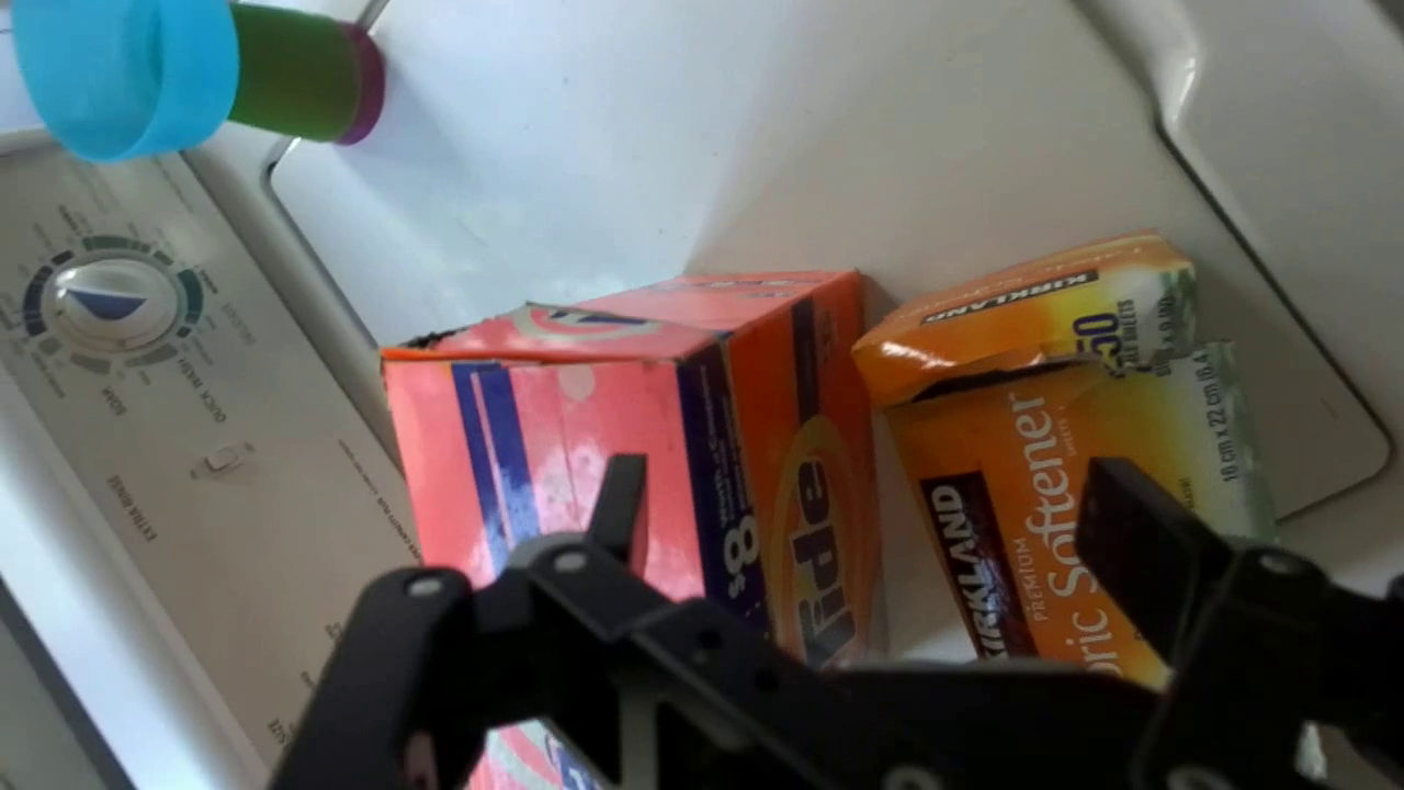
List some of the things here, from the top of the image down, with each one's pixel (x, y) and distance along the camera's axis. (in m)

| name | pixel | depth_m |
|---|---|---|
| green plastic cup | [301, 75] | 0.460 |
| blue plastic cup | [111, 80] | 0.425 |
| orange Tide detergent box | [997, 393] | 0.265 |
| orange Tide detergent box | [745, 401] | 0.254 |
| white washing machine | [200, 480] | 0.487 |

